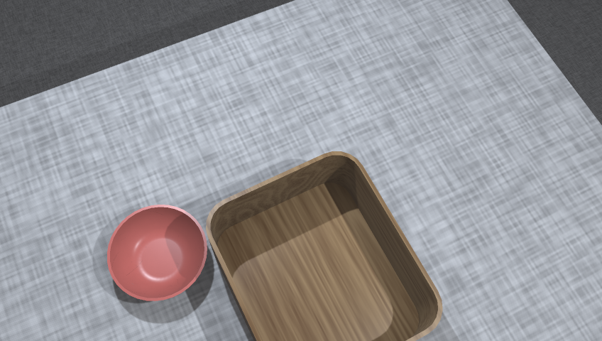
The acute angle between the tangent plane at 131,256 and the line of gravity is 55°.
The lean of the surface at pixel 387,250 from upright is 1°.
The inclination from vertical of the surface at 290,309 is 90°.
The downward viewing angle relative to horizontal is 67°.
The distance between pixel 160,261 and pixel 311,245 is 6.7 in.
